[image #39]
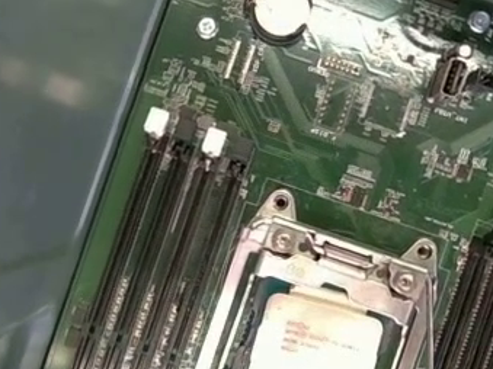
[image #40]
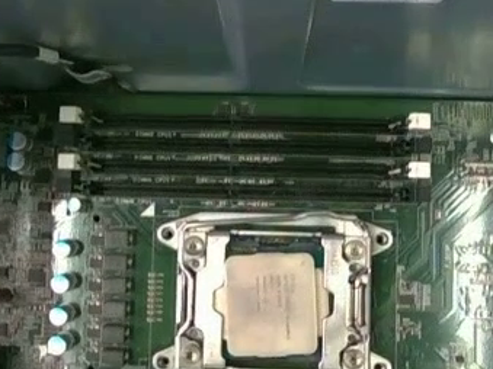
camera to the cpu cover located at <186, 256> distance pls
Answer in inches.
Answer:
9.8 inches
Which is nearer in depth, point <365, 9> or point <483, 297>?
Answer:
point <365, 9>
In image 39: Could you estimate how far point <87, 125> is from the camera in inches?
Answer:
7.0 inches
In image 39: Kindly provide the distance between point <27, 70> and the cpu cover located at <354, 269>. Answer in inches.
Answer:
5.1 inches
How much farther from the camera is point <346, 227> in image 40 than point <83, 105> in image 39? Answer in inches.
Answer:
3.3 inches
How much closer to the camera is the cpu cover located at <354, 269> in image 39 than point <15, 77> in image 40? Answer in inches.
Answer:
1.4 inches
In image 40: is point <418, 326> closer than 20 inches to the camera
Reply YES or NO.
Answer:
YES
